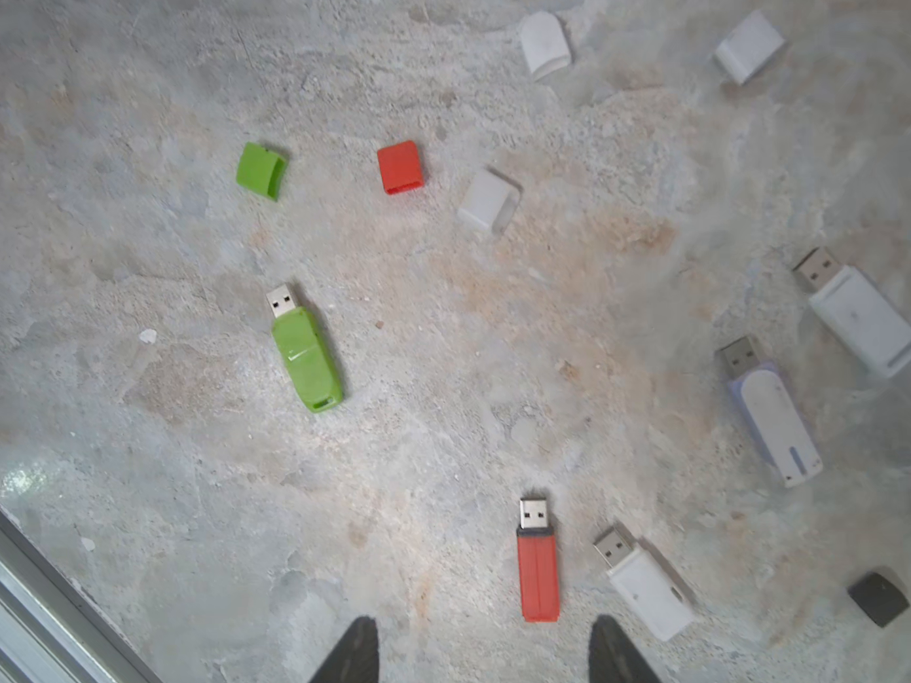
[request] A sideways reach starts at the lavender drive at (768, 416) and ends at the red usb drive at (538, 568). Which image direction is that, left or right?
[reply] left
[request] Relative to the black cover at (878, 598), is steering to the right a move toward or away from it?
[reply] toward
